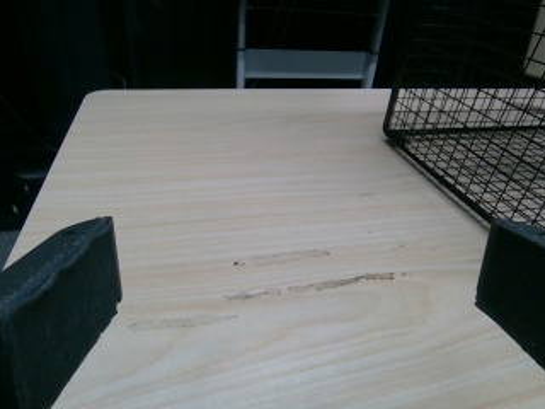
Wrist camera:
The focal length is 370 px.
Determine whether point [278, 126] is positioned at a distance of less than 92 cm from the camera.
Yes
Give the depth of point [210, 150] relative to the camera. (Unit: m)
Roughly 0.320 m
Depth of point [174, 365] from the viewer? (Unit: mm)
Roughly 152 mm
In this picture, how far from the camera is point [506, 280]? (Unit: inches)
Roughly 3.1 in
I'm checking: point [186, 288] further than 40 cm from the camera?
No
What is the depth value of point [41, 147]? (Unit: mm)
Roughly 1389 mm
